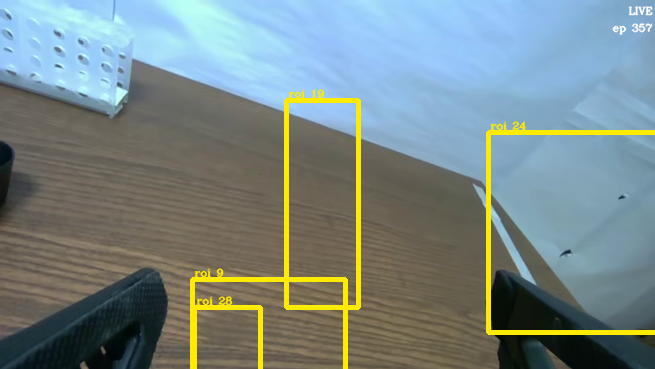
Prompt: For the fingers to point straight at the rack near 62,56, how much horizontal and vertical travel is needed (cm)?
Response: left: 29.0 / up: 2.8

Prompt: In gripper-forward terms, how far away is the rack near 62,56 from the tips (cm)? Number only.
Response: 30.5

